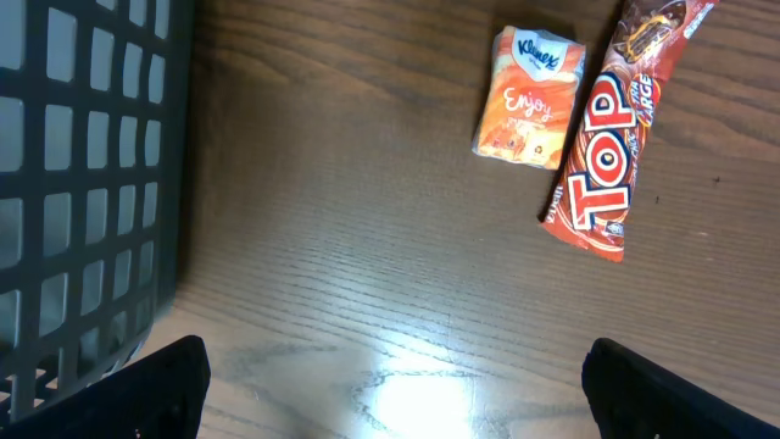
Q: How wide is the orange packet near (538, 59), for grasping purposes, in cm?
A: Approximately 5.0cm.
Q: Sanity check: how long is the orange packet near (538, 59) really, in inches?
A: 3.0in, roughly.
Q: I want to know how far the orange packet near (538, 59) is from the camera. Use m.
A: 0.223m or so.
